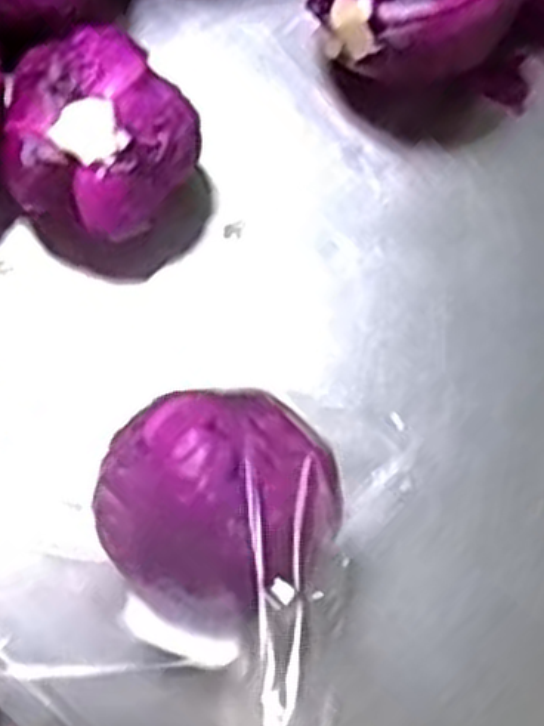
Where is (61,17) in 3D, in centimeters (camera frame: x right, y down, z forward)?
(-11.9, -19.3, 65.6)

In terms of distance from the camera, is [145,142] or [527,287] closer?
[145,142]

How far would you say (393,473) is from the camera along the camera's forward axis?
2.051 ft

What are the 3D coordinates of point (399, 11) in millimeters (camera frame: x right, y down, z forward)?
(64, -179, 610)

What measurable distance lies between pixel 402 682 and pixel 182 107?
1.053 feet

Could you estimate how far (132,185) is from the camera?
59.9 centimetres

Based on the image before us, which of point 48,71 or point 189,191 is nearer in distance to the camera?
point 48,71

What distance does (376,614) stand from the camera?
603 mm

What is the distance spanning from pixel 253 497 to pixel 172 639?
95 millimetres

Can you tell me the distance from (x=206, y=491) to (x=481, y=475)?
0.192 meters

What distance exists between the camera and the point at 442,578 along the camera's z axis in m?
0.614

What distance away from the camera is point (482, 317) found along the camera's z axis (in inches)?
25.71

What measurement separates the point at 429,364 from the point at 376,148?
136 millimetres

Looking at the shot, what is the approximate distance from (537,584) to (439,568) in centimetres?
5.3

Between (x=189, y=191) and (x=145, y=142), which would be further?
(x=189, y=191)

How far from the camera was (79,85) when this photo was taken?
0.578 metres

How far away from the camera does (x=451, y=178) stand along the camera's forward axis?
0.683m

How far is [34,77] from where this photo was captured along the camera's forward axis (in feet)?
1.925

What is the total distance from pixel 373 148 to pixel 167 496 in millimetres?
281

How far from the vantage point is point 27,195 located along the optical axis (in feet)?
1.975

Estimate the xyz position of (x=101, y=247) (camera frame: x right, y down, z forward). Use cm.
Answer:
(-9.6, -6.4, 64.5)
